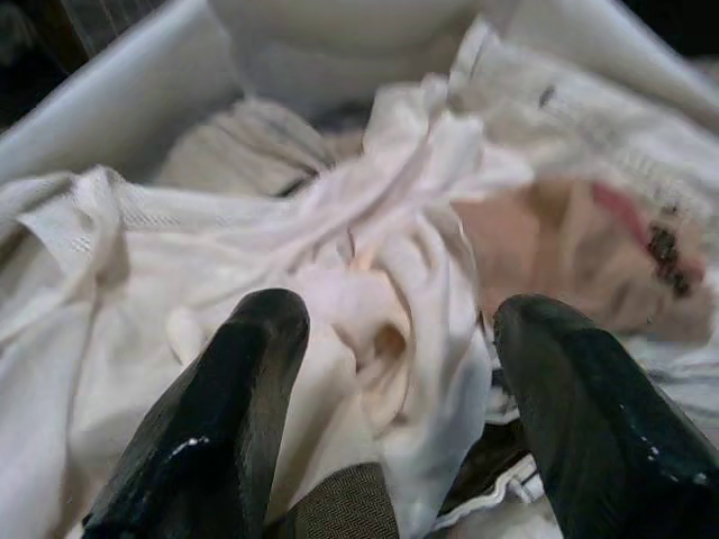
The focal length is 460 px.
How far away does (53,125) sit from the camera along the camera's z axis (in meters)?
0.232

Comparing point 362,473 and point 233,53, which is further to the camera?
point 233,53

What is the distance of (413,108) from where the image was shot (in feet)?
0.878

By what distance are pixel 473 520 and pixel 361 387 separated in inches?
2.13

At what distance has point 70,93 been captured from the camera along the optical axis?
234 mm

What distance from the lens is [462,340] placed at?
0.154 meters

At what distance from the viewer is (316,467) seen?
0.444 feet

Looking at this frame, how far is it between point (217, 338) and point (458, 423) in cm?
9.8

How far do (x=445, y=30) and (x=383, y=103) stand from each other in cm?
6.6

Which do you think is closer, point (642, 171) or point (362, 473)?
point (362, 473)

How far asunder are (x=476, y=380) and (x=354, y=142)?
0.799 ft

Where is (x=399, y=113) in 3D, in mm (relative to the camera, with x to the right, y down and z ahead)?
(22, -92, 265)

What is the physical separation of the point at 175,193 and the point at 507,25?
0.723 ft

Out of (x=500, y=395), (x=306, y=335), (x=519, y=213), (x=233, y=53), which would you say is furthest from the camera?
(x=233, y=53)

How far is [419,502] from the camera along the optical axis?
13.9cm

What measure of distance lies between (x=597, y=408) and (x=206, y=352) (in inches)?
2.37

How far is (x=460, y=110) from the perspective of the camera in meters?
0.273

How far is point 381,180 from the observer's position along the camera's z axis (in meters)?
0.252

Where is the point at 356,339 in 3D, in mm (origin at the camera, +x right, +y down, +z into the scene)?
(-2, 24, 160)

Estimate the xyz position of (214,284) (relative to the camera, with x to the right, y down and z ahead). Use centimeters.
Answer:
(-7.4, 0.7, 22.5)

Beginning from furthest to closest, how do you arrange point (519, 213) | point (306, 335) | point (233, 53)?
point (233, 53) → point (519, 213) → point (306, 335)

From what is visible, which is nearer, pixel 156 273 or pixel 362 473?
pixel 362 473

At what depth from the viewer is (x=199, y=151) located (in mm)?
290
